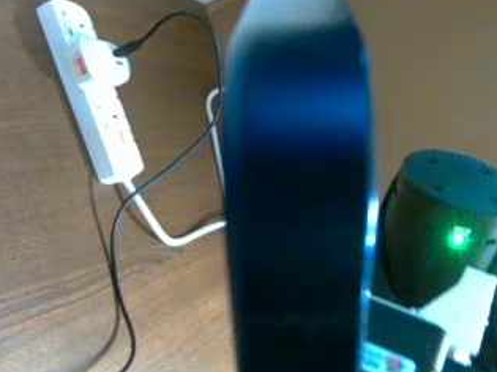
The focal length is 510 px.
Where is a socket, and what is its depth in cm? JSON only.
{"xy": [95, 71], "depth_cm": 53.1}
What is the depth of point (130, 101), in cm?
66.4
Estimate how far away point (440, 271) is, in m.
0.23
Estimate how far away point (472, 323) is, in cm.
16.1
